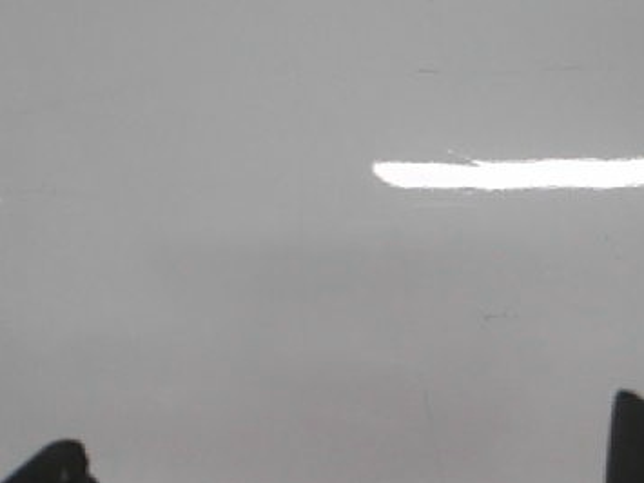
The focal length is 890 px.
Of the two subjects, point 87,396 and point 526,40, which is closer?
point 526,40

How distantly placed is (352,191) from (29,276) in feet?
0.466

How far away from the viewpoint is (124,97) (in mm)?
372

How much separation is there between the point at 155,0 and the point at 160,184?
7.4cm

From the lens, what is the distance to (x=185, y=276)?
37.2cm

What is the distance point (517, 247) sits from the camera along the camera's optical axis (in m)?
0.351

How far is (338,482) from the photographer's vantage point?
366 mm

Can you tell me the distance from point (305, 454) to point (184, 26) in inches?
7.17

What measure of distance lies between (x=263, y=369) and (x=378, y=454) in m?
0.058

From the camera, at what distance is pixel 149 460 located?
1.236 ft

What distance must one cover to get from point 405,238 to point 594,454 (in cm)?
11.3

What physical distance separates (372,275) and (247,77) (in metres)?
0.095

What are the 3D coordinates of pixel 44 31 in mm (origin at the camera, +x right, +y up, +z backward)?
(-115, 87, -375)

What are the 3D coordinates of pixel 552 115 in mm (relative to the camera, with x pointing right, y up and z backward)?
(90, 49, -347)

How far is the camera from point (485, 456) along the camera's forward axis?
35.6 centimetres

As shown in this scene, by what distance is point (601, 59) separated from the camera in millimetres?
343

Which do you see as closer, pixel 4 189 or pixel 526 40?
pixel 526 40

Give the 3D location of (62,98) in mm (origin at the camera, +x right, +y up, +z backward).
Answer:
(-108, 59, -376)

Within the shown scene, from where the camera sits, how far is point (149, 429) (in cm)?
37.7

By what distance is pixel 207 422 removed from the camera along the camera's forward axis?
0.373 metres
